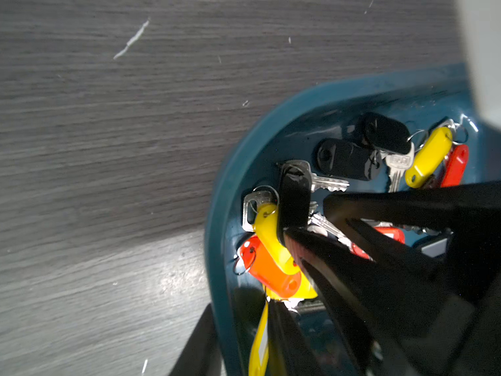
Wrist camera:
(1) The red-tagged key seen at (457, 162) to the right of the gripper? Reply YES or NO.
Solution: YES
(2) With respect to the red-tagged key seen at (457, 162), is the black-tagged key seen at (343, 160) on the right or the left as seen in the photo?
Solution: left
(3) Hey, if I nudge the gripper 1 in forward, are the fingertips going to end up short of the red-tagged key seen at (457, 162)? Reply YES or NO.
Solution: YES
